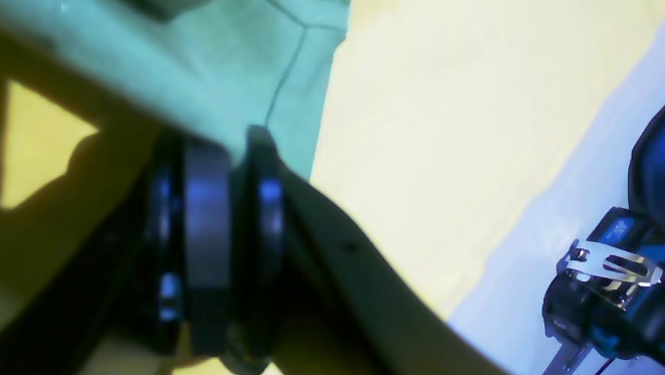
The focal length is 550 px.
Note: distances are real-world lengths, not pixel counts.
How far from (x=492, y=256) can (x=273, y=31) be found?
0.682ft

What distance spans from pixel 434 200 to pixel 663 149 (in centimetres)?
20.7

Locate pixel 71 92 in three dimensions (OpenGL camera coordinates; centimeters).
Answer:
(-5.4, 2.0, -10.6)

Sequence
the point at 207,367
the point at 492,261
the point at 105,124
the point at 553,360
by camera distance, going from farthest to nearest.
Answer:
the point at 553,360 → the point at 492,261 → the point at 207,367 → the point at 105,124

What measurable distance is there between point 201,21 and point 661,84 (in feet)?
1.10

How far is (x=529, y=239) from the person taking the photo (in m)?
0.33

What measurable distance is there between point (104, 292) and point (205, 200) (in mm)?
25

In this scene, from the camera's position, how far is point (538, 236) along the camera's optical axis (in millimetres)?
333

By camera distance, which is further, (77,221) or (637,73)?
(637,73)

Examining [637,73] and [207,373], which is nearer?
[207,373]

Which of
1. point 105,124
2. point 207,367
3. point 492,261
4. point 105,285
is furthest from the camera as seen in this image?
point 492,261

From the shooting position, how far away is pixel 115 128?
0.374ft

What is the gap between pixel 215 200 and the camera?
0.09 m

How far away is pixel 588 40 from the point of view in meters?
0.27

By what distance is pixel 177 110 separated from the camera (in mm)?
103

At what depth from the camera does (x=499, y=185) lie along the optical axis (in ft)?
0.89

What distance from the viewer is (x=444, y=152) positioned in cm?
22.5

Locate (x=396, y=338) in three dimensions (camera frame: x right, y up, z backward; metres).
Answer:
(0.007, -0.018, -0.068)

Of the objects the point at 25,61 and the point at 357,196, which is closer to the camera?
the point at 25,61

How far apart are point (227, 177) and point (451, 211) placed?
17.0 cm

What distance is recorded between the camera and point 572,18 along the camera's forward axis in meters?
0.25

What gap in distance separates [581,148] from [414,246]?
134 mm

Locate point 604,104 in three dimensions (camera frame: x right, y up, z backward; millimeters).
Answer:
(137, 43, -318)
